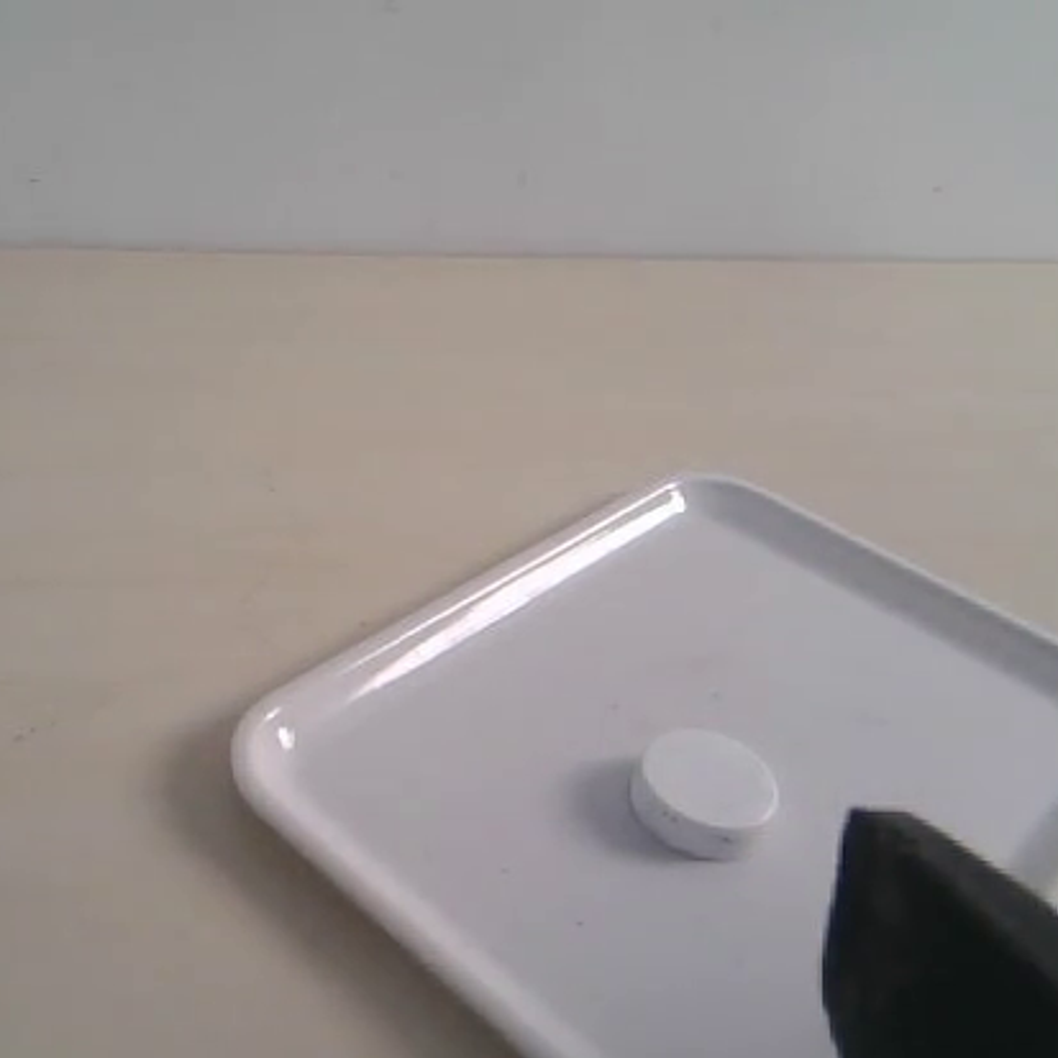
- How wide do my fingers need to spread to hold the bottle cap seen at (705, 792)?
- 3.8 cm
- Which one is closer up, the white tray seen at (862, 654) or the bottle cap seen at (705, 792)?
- the bottle cap
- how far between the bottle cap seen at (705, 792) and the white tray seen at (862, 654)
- 11.5 cm
